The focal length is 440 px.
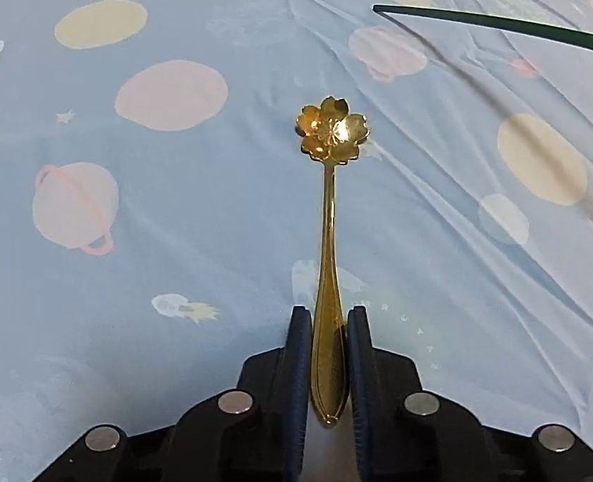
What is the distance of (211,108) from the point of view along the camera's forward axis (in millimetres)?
172

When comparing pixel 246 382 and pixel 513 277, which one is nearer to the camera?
pixel 246 382

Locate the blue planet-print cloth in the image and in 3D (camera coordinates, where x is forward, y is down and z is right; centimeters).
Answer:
(44, 169), at (14.8, -2.6, -9.9)

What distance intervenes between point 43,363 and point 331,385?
88 mm

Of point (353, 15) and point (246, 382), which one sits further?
point (353, 15)

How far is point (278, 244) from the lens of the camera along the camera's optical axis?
5.66 inches

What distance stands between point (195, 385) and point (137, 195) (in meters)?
0.07

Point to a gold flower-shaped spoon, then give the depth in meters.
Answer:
(328, 240), 0.146 meters

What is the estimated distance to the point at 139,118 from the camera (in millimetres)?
165

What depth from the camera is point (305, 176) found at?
15.9cm

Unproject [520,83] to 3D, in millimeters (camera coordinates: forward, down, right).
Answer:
(208, -86, 124)

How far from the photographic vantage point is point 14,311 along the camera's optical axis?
12.1cm

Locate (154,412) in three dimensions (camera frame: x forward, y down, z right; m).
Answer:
(0.113, 0.049, -0.041)

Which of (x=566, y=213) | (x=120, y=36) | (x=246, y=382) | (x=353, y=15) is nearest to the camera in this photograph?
(x=246, y=382)

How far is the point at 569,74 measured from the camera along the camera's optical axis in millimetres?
223

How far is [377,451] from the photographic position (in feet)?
0.24

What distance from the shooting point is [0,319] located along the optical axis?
0.389 feet

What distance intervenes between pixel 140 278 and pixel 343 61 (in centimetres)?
13.8

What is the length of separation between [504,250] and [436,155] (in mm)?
49
